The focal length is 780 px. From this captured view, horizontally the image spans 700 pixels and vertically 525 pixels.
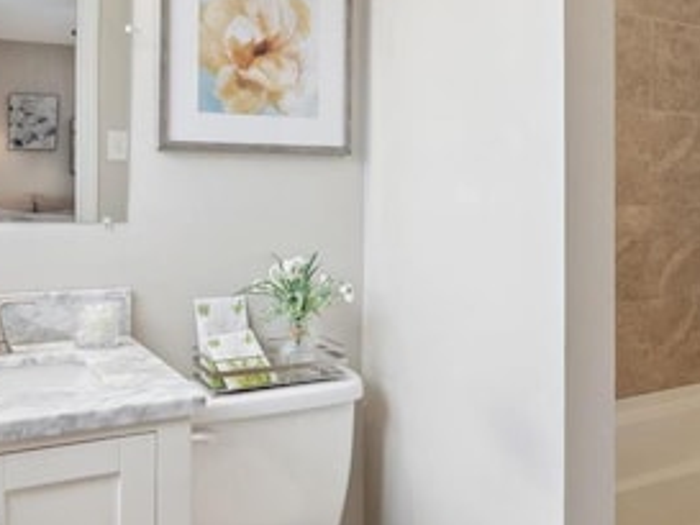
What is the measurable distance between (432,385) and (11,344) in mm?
917

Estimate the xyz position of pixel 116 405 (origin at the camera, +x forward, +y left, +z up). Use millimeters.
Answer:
(1319, 371, -227)

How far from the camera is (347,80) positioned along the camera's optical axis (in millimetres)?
2024

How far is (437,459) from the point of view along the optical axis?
1.82 metres

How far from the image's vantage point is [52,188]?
5.86ft

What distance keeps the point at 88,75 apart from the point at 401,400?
107 centimetres

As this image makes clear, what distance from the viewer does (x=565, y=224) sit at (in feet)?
4.50

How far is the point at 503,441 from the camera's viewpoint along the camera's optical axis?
5.16 ft

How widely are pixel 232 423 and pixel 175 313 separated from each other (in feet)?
1.22

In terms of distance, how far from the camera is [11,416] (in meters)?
1.27

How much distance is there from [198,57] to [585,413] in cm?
120

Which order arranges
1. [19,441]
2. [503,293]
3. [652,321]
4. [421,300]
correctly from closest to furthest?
1. [19,441]
2. [503,293]
3. [421,300]
4. [652,321]

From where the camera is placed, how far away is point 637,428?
2701mm

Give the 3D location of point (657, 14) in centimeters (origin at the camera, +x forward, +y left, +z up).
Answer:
(266, -111, 90)

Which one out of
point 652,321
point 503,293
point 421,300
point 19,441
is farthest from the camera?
point 652,321

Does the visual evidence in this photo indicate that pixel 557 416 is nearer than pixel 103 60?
Yes

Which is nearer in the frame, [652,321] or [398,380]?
[398,380]

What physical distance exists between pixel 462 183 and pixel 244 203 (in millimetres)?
590

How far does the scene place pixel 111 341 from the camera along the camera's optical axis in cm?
178

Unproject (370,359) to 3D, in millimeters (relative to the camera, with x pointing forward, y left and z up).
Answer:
(2101, -61, -253)

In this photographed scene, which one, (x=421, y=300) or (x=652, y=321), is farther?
(x=652, y=321)

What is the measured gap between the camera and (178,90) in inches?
73.3

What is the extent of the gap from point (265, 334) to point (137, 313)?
0.31 metres
